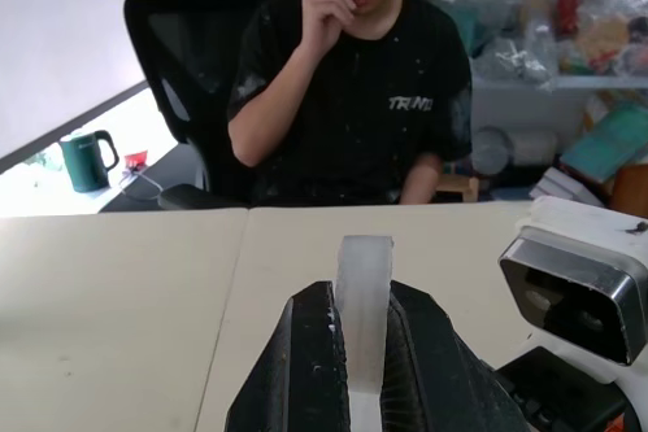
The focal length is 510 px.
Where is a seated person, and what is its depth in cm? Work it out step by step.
Location: (349, 90)
Edges: (236, 75), (470, 75)
Size in the image = 470 - 236 = 234 px
True size ~ 42.6 cm
Depth = focal length * true size / size in the image = 510 * 42.6 / 234 = 92.8 cm
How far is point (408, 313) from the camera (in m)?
0.083
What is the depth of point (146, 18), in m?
1.011
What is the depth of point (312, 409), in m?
0.064
